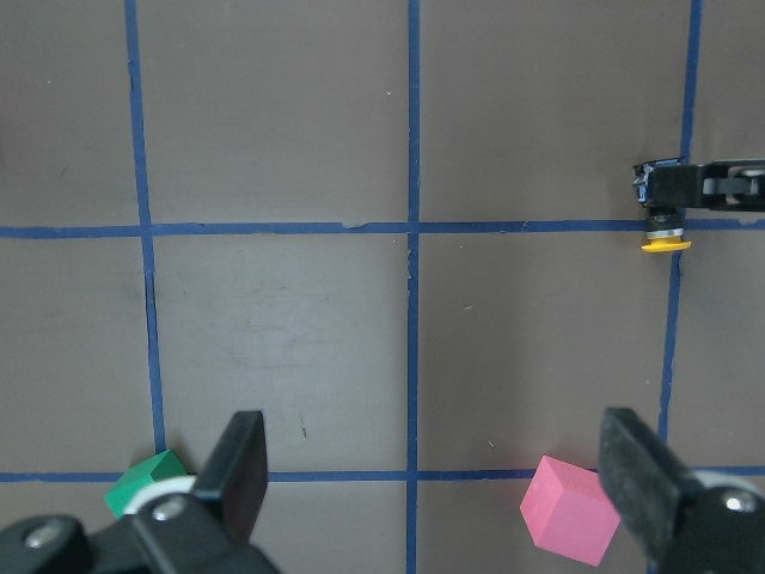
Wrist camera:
Operator: Which side of the green cube located at (160, 466) is the midpoint between the green cube located at (160, 466) and the pink cube located at (571, 519), right or left? Answer in JSON.
Robot: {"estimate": "right"}
Operator: To correct an aim that landed on the green cube located at (160, 466) when the pink cube located at (571, 519) was the target, which way in the image should it move, right or left? Answer in JSON.
Robot: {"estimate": "right"}
